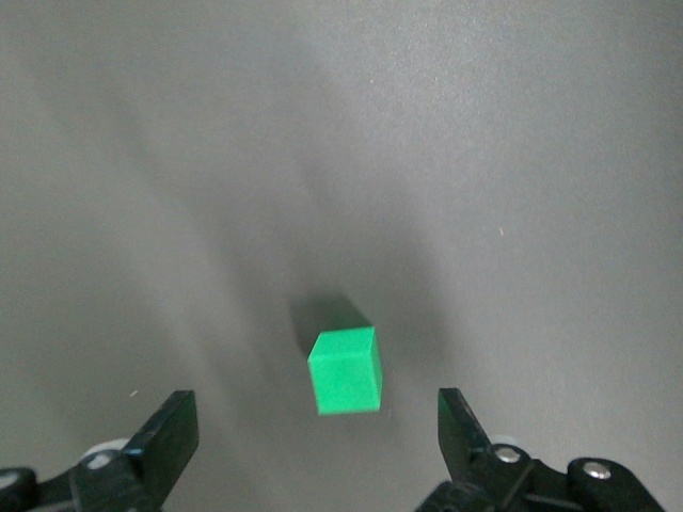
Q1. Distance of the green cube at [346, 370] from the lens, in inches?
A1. ~8.7 in

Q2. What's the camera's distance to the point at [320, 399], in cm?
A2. ~22.6 cm

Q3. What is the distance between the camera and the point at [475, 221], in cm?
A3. ~23.3 cm

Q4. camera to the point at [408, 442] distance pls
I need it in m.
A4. ~0.269 m

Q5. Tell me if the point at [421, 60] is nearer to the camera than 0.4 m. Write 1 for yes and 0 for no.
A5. 1

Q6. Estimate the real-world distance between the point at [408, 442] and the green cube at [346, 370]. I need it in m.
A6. ~0.087 m

